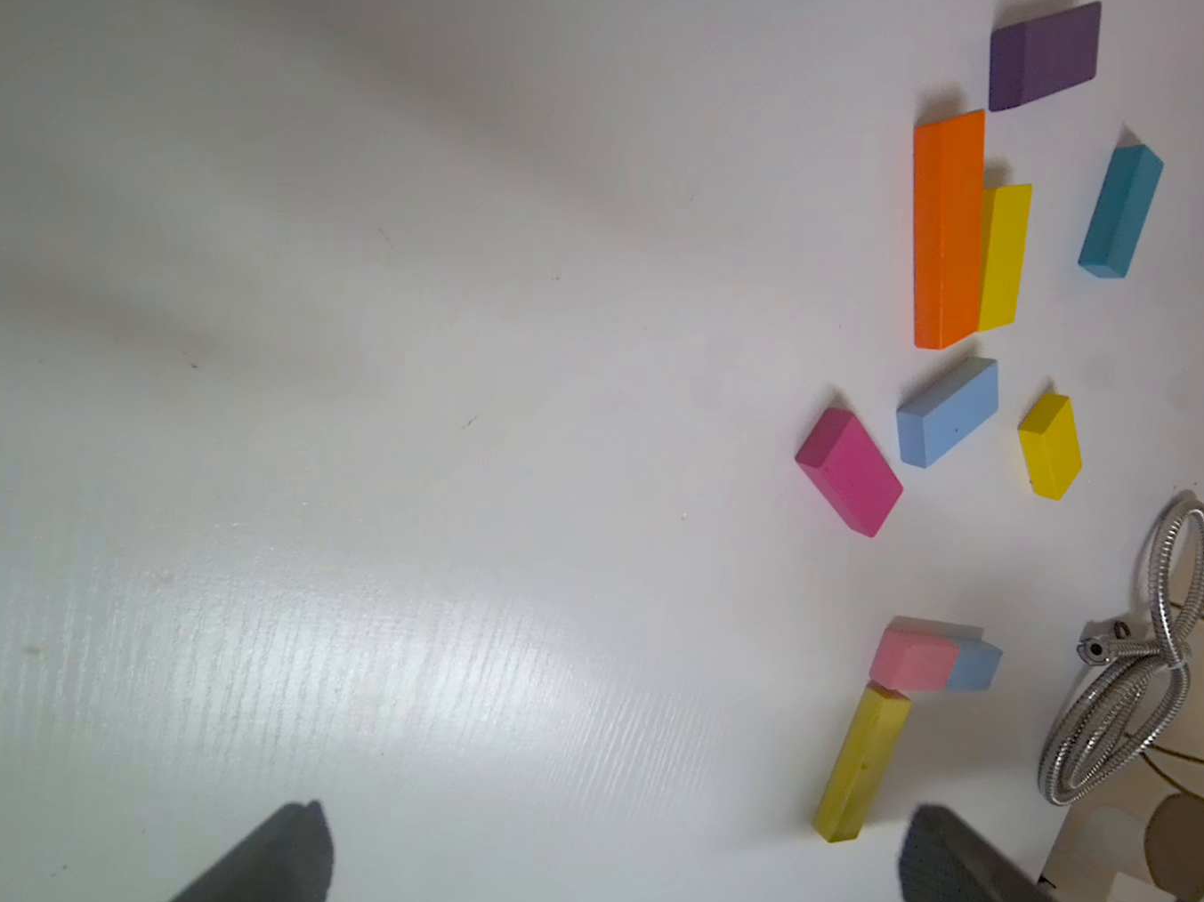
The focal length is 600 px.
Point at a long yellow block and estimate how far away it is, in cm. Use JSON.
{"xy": [882, 710], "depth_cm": 34.1}
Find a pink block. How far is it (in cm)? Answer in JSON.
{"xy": [841, 458], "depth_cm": 26.4}
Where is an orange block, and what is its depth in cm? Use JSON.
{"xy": [948, 142], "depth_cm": 24.5}
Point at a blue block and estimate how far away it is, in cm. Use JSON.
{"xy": [1131, 176], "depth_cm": 32.3}
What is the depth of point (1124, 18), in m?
0.303
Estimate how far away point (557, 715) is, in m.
0.238
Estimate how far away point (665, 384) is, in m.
0.222
